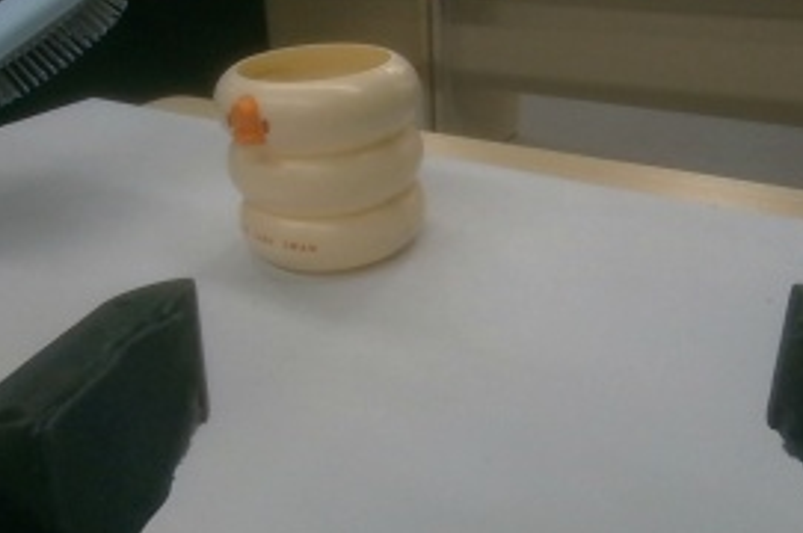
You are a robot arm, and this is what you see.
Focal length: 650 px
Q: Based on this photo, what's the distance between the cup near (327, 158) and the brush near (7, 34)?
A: about 20.7 centimeters
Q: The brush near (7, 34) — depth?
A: about 35.4 centimeters
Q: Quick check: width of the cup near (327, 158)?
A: about 9.6 centimeters
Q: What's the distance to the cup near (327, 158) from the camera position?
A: about 30.5 centimeters
